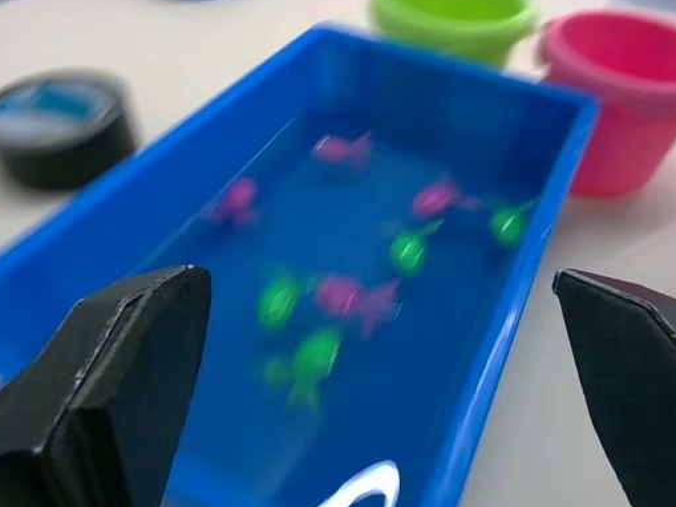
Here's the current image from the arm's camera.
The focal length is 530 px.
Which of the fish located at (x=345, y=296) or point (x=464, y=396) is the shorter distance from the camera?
Point (x=464, y=396).

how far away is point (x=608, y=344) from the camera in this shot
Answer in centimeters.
I'd estimate 8.0 centimeters.

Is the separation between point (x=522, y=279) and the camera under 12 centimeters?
No.

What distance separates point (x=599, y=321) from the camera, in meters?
Maybe 0.083 meters.

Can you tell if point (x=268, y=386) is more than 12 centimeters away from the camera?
Yes.

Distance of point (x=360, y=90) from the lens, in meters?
0.370 meters.

